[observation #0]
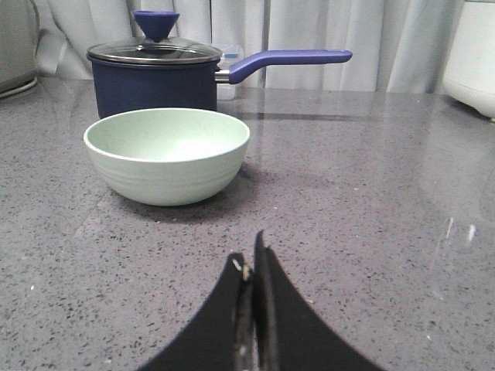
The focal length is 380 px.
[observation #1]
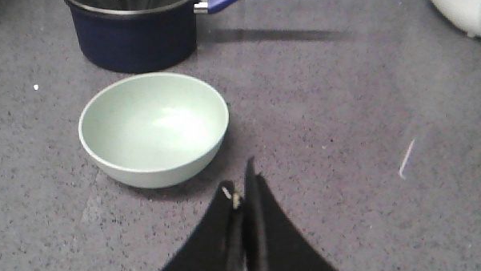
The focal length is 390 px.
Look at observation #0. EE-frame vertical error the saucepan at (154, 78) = Up: 2.3 centimetres.
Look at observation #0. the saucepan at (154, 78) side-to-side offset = Left: 10.9 centimetres.
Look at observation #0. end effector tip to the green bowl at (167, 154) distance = 28.1 centimetres.
